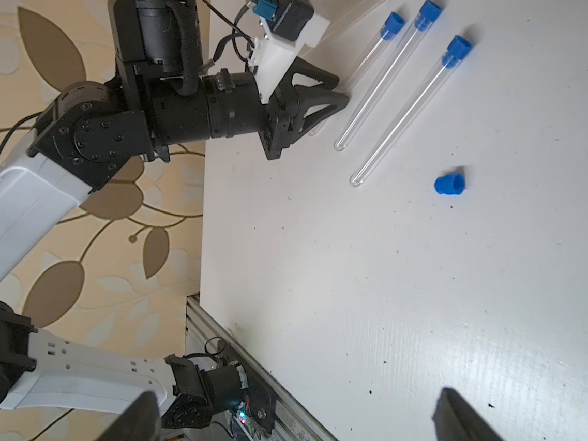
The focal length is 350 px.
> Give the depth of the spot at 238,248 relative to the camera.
Roughly 592 millimetres
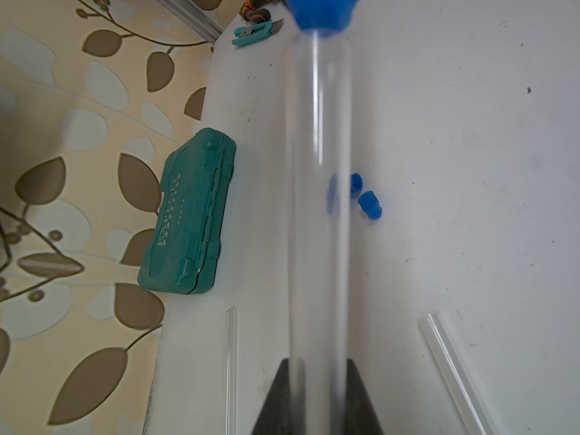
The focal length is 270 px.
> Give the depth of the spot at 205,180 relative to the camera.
Roughly 423 millimetres
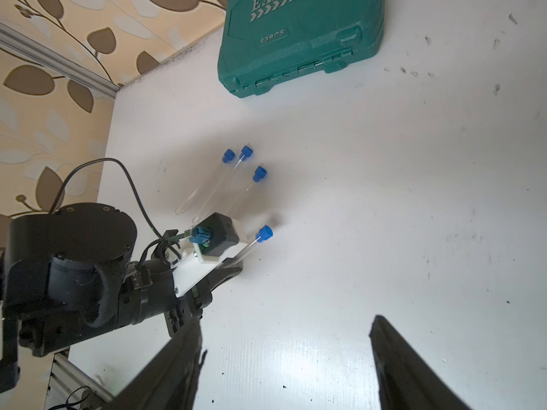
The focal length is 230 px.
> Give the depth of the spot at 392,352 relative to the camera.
Roughly 77 millimetres
